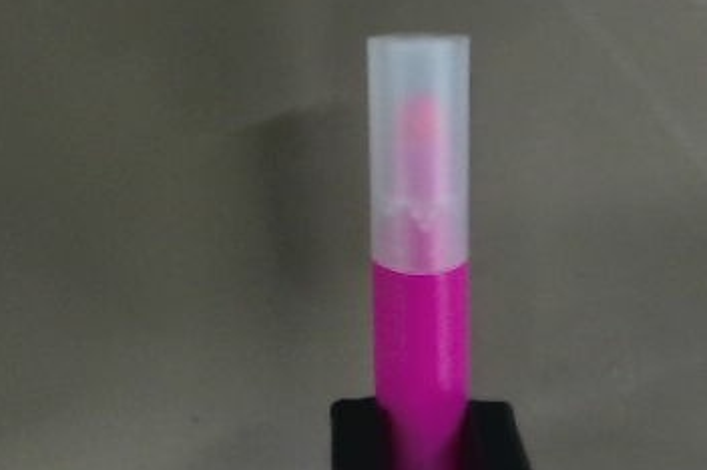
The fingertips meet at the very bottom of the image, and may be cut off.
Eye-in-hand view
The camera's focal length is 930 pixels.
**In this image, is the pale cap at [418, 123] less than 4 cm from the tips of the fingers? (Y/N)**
N

